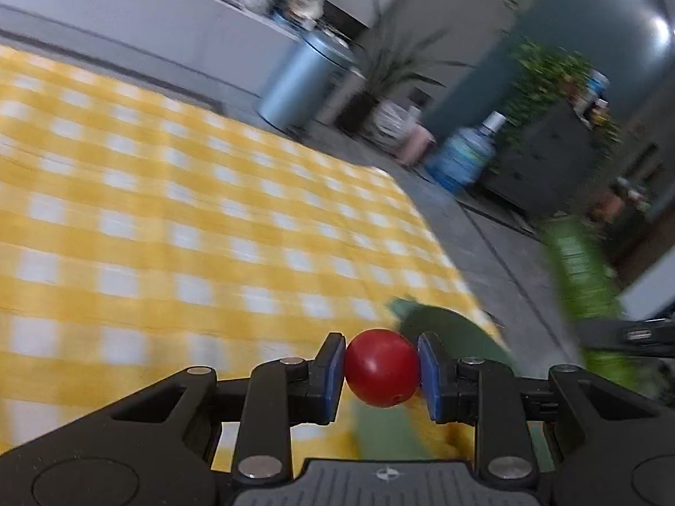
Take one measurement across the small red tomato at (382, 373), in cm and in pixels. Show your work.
Real span ≈ 2.7 cm
Endpoints: (382, 328), (382, 407)
Apparent span = 407 - 328 = 79 px
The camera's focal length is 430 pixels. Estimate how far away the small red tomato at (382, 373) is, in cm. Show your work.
Depth = focal length * real span / apparent span = 430 * 2.7 / 79 = 14.7 cm
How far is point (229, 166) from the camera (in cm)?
44.3
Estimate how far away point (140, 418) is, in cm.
7.3
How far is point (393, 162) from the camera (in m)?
2.236
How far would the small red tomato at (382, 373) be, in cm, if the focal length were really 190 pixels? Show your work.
Depth = focal length * real span / apparent span = 190 * 2.7 / 79 = 6.5 cm
